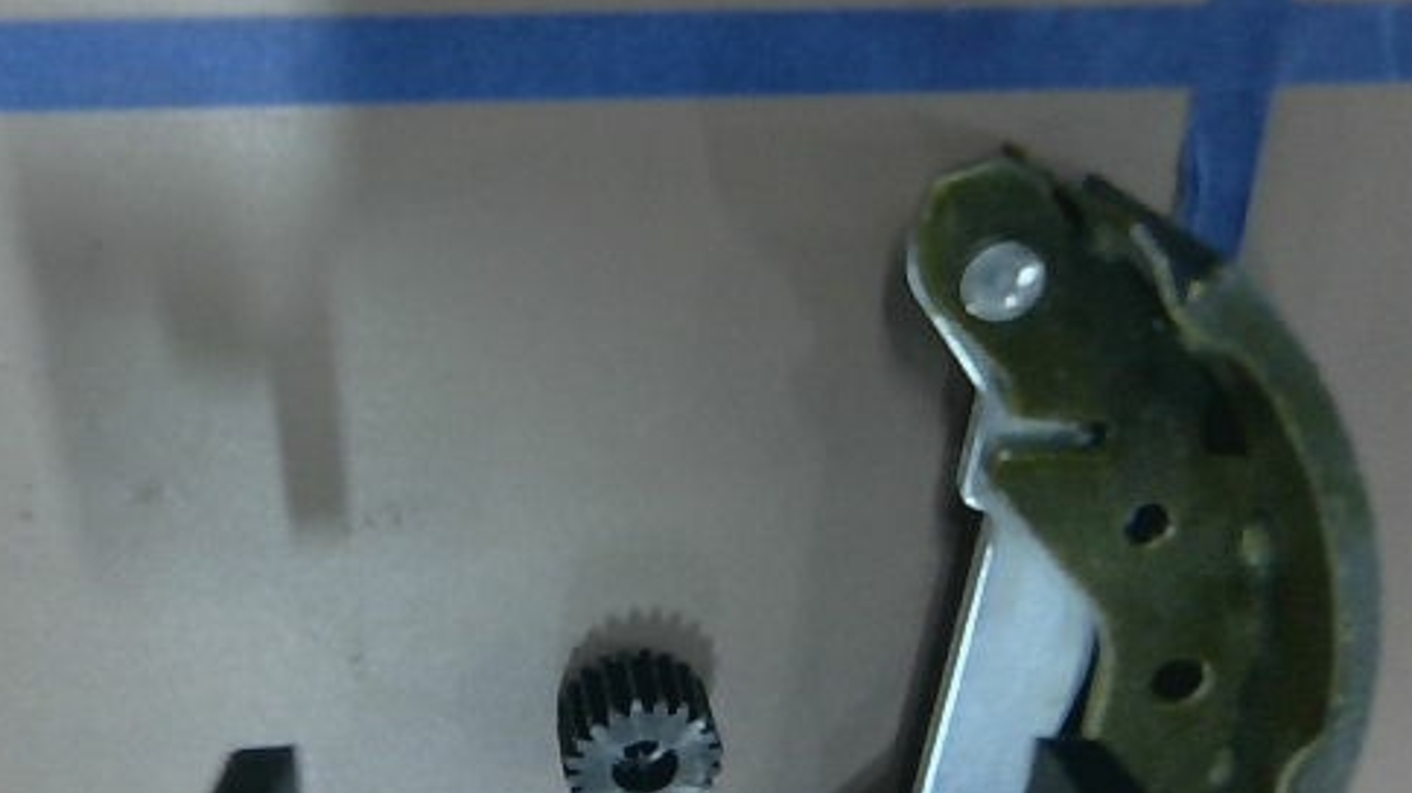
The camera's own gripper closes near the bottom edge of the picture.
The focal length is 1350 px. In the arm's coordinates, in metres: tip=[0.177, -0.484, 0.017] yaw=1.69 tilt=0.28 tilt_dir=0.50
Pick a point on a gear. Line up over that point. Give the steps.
Gear: at (640, 741)
Spot straight below the gripper: (629, 675)
Error right in the image ≈ 0.001 m
Error up in the image ≈ -0.010 m
Image right, in the arm's axes = (cos(yaw), sin(yaw)) = (cos(1.69), sin(1.69)) = (-0.119, 0.993)
Image up, in the arm's axes = (-sin(yaw), cos(yaw)) = (-0.993, -0.119)
Move = error right * image right + error up * image up = 0.001 * (-0.119, 0.993) + (-0.010) * (-0.993, -0.119) = (0.010, 0.002) m
New position = tip + move = (0.177, -0.484) + (0.010, 0.002) = (0.187, -0.482) m
Length of the move = sqrt(0.010^2 + 0.002^2) = 0.010 m
Already lined up (within 0.02 m)? 0.010 < 0.02, so yes
